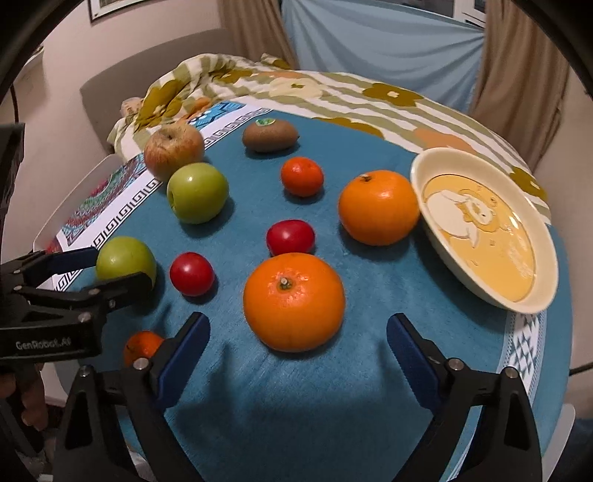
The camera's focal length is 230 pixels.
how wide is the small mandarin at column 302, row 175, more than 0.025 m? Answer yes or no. yes
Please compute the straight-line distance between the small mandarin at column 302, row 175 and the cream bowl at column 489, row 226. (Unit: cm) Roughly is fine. 20 cm
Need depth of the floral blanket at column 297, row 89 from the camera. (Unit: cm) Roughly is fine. 81 cm
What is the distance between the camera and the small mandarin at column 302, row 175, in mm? 183 mm
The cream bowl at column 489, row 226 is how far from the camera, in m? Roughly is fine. 0.17 m
